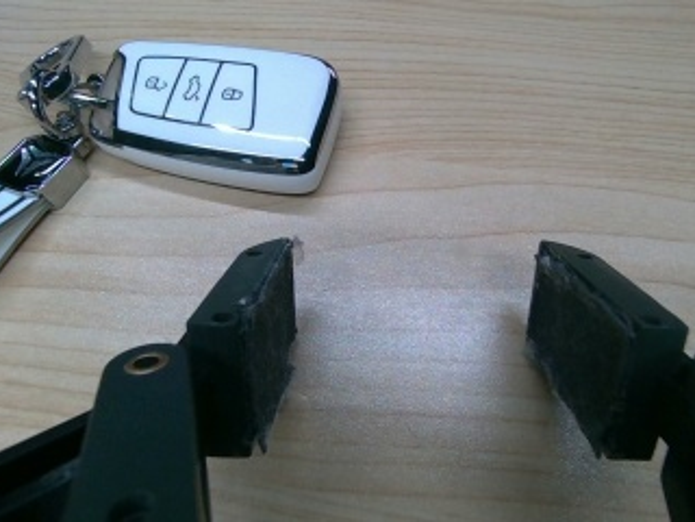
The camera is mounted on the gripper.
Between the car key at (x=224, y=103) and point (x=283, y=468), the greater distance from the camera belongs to the car key at (x=224, y=103).
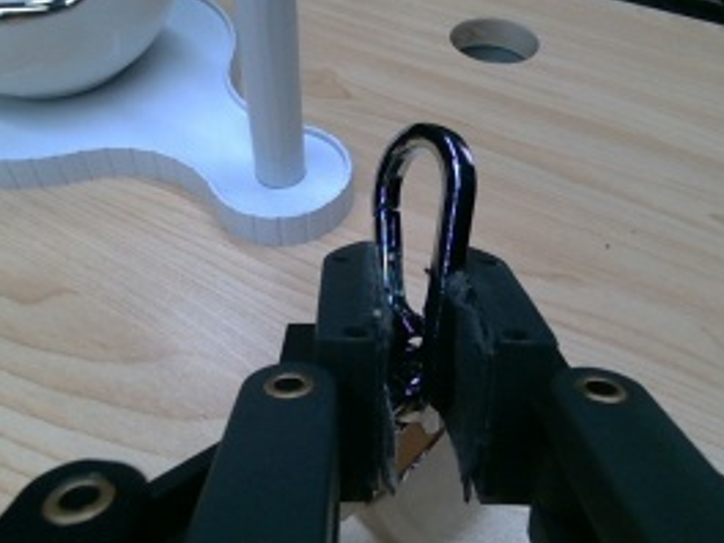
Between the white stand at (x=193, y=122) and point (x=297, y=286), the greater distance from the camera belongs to the white stand at (x=193, y=122).
